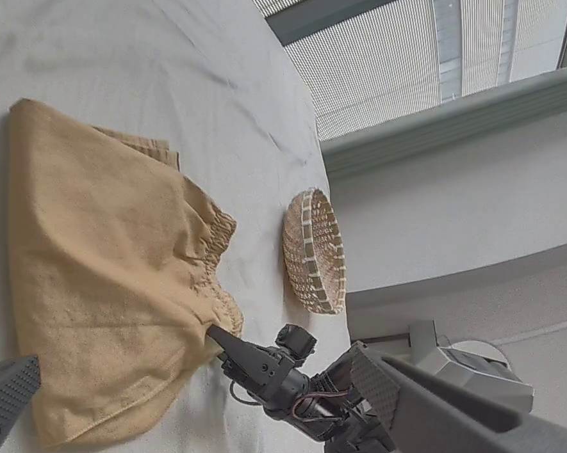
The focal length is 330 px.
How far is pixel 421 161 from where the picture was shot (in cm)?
207.8

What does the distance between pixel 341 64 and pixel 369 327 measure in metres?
1.851

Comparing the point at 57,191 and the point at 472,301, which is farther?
the point at 472,301

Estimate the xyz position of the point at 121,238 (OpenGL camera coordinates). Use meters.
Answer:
(-0.129, -0.011, -0.247)

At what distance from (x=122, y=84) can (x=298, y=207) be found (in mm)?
423

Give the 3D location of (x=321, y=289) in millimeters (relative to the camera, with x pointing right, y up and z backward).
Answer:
(72, -117, -632)

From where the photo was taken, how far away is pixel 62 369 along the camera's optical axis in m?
0.172

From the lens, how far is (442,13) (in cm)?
131.2

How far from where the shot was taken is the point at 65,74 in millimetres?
246

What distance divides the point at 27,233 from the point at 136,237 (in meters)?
0.102

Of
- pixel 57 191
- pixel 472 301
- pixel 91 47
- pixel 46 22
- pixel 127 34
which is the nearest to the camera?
pixel 57 191

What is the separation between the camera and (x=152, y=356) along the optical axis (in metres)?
0.239

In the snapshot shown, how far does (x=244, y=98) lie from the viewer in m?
0.676

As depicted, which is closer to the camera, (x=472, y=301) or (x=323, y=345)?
(x=323, y=345)

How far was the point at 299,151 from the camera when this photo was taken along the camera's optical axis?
104.8 centimetres

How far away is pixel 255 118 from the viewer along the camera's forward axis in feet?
2.346

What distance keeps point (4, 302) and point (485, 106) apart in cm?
218.8

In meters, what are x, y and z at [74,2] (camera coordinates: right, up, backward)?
(-0.213, 0.245, -0.261)

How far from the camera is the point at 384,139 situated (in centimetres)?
191.8

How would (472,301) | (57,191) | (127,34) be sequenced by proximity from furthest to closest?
(472,301) → (127,34) → (57,191)

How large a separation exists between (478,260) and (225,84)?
1.851 metres

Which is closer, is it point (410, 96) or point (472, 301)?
point (410, 96)

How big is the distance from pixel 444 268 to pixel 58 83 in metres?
2.088
